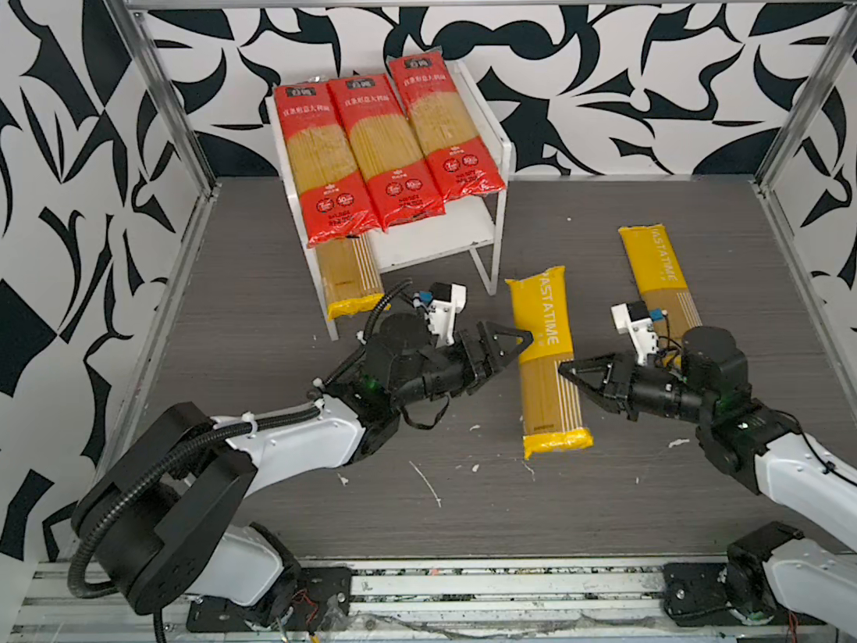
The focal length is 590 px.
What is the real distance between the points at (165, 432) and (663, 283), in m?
0.840
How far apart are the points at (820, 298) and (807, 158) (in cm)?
27.6
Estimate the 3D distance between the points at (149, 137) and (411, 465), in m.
0.747
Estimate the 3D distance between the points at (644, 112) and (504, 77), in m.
0.296
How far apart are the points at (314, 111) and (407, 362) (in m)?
0.378
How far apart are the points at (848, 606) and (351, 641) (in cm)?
54.5
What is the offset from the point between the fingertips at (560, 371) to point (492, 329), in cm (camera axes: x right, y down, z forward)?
-9.2, -6.3, -4.4
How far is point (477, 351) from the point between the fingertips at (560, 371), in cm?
13.2
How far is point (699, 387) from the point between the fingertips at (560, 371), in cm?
18.5
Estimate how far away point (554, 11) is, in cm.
101.7
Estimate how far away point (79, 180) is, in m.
0.876
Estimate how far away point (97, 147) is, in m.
0.929
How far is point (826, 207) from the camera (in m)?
1.108
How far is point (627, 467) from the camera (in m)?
0.866
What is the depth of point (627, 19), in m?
1.025
